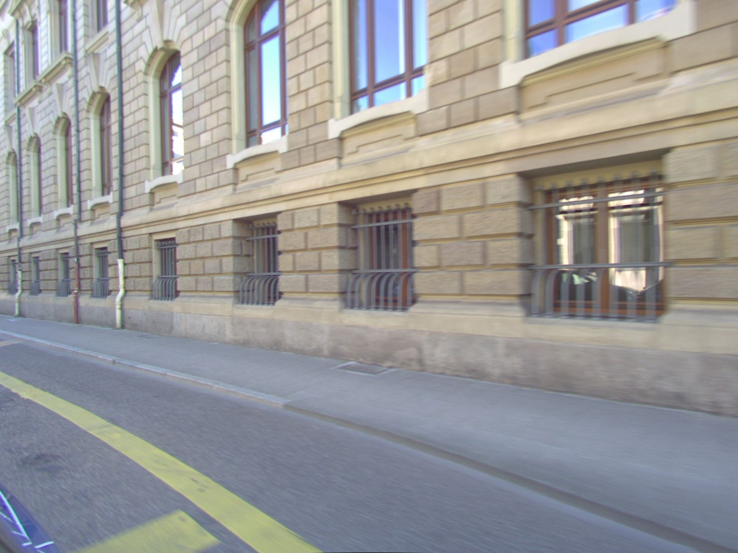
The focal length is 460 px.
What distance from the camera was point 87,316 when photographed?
15364 millimetres

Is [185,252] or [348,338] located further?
[185,252]

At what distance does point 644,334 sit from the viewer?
4839 millimetres

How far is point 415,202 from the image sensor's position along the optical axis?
6.83m

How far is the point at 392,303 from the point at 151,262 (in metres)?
7.97

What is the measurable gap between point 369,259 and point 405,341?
194 cm

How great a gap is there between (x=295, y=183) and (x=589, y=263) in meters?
5.11

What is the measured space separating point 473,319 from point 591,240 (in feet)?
5.71

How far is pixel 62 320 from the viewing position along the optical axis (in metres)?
17.0

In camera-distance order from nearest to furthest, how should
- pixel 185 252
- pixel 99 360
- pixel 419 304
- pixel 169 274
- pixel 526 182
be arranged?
pixel 526 182
pixel 419 304
pixel 99 360
pixel 185 252
pixel 169 274

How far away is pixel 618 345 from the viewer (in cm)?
503

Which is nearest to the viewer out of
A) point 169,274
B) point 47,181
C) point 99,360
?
point 99,360

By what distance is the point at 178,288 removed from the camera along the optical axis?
11.5 m

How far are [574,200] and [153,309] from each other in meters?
10.7

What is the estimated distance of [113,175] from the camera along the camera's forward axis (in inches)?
564

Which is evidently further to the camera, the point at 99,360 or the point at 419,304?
the point at 99,360

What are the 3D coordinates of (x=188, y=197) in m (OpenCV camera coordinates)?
(-4.42, -1.90, 11.36)

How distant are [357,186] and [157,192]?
24.6 feet

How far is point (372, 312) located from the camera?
7.46 meters

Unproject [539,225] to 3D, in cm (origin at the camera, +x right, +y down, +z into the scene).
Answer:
(231, -67, 620)

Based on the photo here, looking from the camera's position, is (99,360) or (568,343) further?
(99,360)

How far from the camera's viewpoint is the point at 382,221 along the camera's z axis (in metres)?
7.69

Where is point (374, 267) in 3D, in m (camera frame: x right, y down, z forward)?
(0.10, -0.15, 8.39)
